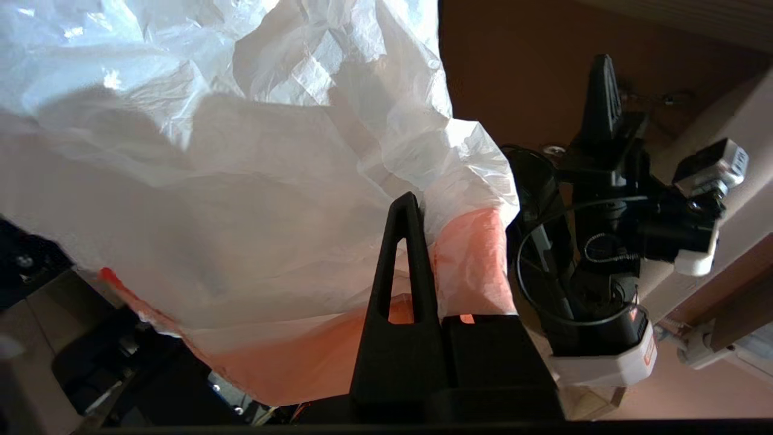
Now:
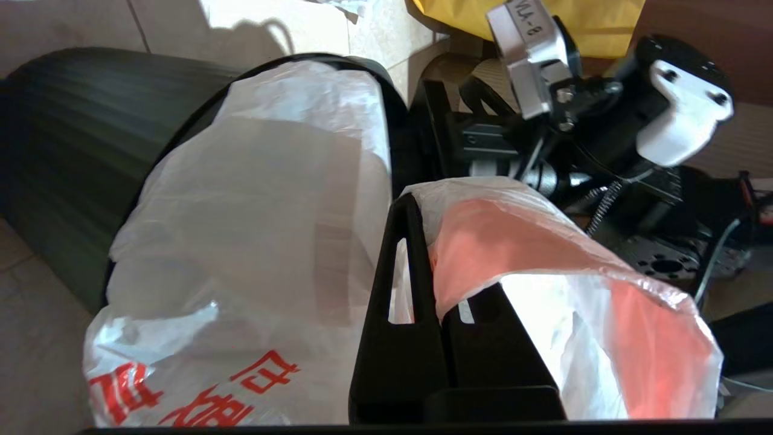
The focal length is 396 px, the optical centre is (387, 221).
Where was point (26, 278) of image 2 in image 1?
out of view
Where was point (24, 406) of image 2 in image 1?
out of view
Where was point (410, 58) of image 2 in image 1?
out of view
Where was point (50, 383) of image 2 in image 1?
out of view
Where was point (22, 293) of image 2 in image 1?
out of view
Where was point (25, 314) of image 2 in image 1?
out of view
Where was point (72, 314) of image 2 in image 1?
out of view
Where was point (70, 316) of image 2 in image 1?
out of view
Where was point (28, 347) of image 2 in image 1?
out of view
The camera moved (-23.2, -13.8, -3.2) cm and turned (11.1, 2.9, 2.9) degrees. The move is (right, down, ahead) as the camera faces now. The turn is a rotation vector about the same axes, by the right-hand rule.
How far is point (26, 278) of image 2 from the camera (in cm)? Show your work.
In image 1: out of view, so can't triangulate
Depth ≈ 38.3 cm
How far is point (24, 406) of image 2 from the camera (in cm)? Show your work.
In image 1: out of view, so can't triangulate
Depth ≈ 41.7 cm
